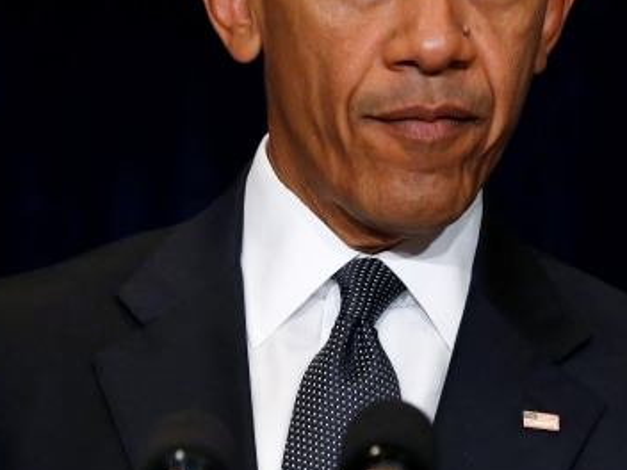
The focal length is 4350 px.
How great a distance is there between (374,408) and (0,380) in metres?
1.14

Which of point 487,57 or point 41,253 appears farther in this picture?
point 41,253

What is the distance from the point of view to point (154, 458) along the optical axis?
252 cm

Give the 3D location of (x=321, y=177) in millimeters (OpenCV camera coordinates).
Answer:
(7, -50, 3756)

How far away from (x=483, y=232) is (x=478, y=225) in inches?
0.8

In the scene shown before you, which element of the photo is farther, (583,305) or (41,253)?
(41,253)

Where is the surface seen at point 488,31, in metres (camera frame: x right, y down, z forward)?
(0.14, -0.17, 3.58)

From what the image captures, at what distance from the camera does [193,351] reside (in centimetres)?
373

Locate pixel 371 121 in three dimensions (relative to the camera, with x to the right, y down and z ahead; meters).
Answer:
(0.05, -0.09, 3.60)

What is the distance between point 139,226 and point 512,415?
5.45 metres

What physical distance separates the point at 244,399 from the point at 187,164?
548cm

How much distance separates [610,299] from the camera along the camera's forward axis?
402 cm

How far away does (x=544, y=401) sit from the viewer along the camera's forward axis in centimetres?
373

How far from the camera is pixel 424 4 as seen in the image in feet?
11.6

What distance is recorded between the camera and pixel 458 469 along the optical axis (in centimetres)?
363

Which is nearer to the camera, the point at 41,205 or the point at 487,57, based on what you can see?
the point at 487,57

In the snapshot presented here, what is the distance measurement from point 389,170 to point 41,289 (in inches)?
17.9

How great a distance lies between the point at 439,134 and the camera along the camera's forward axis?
3555 millimetres

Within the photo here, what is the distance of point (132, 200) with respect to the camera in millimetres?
9143

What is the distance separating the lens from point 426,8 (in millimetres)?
3526

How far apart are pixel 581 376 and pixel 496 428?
15 centimetres
